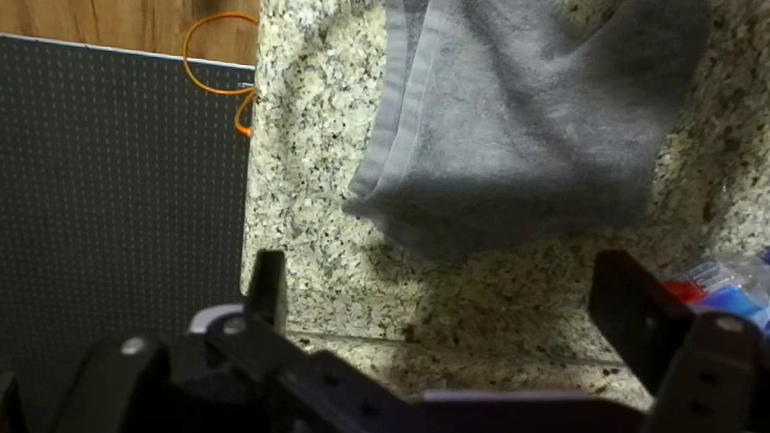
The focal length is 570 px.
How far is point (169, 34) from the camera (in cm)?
133.4
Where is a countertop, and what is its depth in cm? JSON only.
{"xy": [318, 131], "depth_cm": 57.3}
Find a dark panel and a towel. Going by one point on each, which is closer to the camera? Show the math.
Dark panel: at (94, 184), depth ~ 151.0 cm
Towel: at (518, 108), depth ~ 55.6 cm
Comparison: 55.6 < 151.0
Closer: towel
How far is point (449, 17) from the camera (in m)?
0.515
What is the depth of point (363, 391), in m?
0.089
